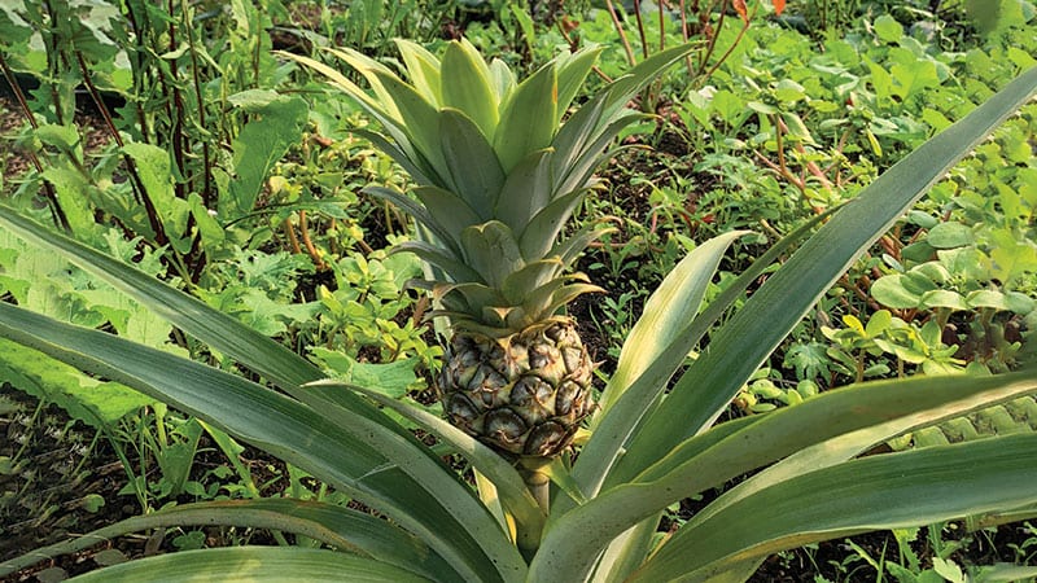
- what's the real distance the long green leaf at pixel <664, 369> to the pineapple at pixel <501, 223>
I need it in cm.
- It comes to 13.7 cm.
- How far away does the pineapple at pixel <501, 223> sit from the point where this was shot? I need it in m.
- Somewhere near 0.891 m.
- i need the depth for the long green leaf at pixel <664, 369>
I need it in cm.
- Looks like 88.6 cm.
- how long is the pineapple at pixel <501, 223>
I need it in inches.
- That's around 10.9 in.
